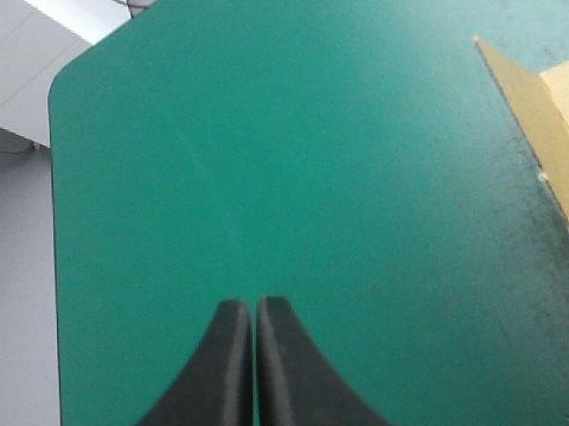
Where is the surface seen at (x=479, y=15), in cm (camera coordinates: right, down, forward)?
(12.9, -13.2, 39.8)

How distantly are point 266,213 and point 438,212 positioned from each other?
0.410 feet

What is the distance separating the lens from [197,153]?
1.605 ft

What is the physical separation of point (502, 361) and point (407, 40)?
0.733 feet

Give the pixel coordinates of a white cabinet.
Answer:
(12, 18)

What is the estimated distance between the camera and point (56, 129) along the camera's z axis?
60.7 centimetres

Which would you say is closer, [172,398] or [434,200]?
[172,398]

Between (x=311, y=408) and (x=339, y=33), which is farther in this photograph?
(x=339, y=33)

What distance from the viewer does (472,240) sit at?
355mm

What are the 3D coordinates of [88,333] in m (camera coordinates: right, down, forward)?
(-0.162, 0.100, 0.482)

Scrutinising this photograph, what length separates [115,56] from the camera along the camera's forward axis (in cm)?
59.7

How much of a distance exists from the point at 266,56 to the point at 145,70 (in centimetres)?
14.4

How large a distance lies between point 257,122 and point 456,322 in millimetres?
217

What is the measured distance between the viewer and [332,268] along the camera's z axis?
0.39 meters

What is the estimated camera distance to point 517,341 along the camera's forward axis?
328 mm

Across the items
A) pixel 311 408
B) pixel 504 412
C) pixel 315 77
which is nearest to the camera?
pixel 311 408

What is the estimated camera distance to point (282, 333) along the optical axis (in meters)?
0.10

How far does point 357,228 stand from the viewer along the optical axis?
39.3 cm
